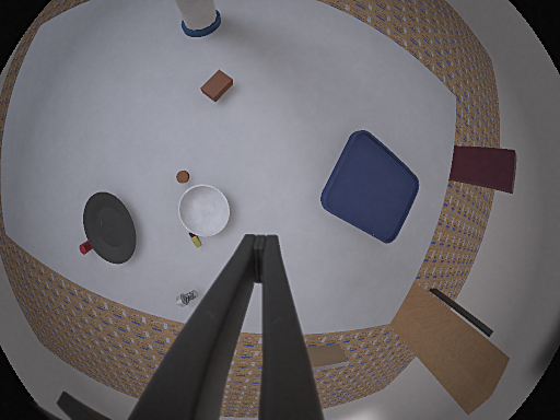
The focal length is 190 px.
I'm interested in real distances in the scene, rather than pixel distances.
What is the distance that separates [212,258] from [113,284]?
33.1 cm

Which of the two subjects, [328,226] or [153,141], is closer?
[153,141]

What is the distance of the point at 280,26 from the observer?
0.993 ft

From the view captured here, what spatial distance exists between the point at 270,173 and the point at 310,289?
310 mm

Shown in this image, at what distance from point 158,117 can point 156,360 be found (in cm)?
266.0

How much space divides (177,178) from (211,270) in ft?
0.711

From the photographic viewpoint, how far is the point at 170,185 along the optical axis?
1.147ft

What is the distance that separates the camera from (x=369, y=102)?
384mm

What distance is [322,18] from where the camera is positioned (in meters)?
0.307

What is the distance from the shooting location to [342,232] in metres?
0.449

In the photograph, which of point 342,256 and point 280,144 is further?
point 342,256

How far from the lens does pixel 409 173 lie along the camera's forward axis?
441 mm

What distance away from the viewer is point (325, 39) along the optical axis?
1.073 feet

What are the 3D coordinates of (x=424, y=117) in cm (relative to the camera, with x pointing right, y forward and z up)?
(44.0, 42.3, 28.0)

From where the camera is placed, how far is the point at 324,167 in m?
0.402

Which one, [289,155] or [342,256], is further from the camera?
[342,256]

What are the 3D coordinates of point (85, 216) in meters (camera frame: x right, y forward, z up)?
(-0.472, 0.300, -0.015)
